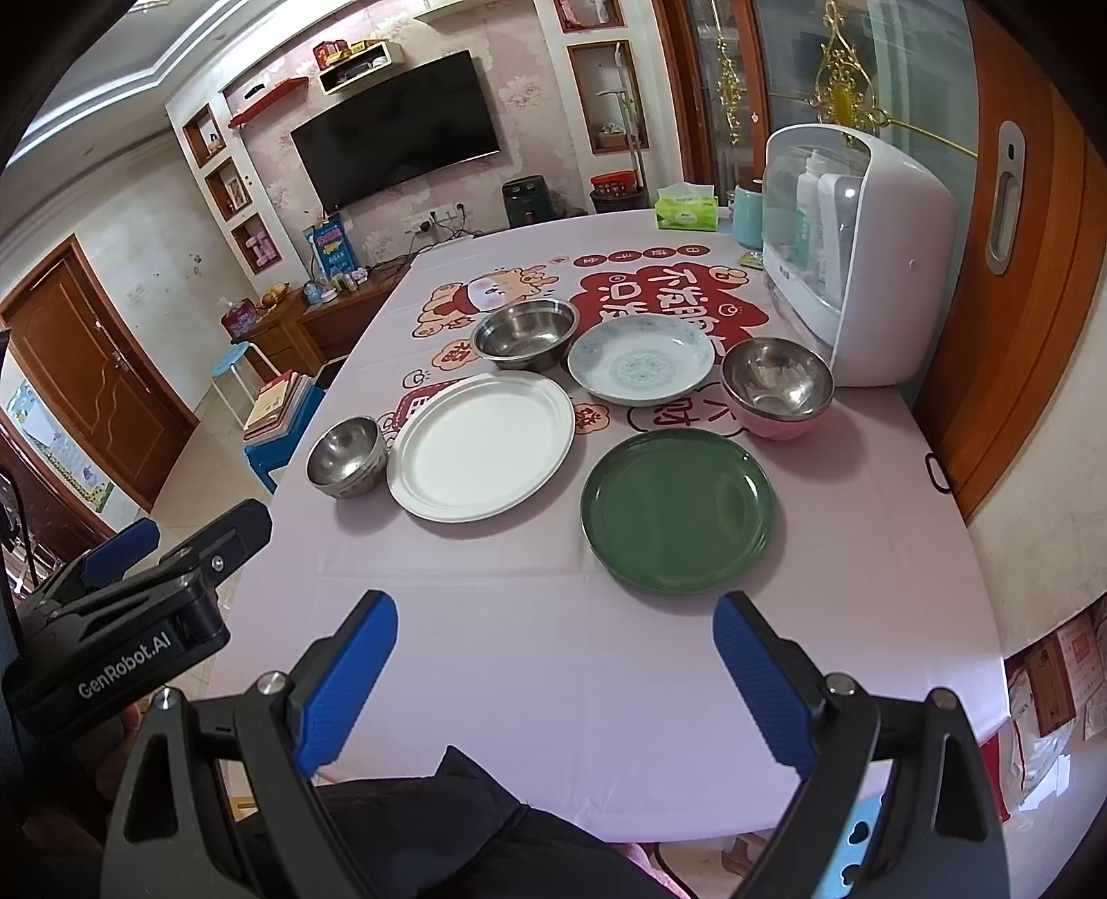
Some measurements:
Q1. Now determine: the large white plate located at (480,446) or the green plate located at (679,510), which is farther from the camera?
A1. the large white plate

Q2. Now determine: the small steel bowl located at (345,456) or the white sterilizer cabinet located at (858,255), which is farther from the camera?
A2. the small steel bowl

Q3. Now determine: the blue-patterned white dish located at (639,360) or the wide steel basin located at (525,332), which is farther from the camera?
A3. the wide steel basin

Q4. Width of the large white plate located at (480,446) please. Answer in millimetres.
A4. 229 mm

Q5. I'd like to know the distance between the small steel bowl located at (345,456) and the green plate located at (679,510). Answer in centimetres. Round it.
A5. 39 cm

